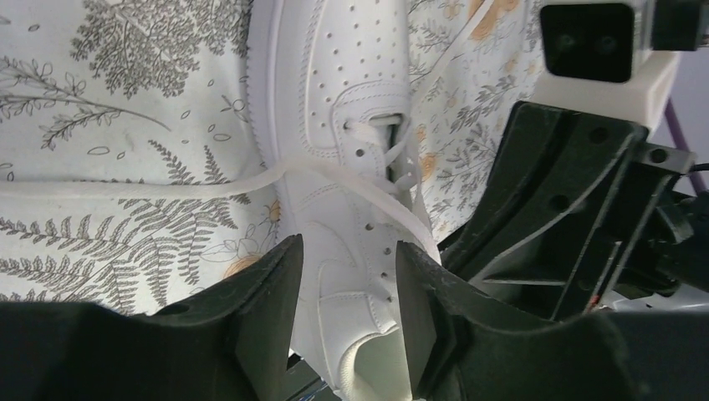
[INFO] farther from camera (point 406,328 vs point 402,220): Point 402,220.
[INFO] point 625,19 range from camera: 0.148m.
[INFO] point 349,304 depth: 0.196m.
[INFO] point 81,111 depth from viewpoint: 0.161m.
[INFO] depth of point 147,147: 0.184m.
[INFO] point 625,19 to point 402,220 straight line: 0.127m.
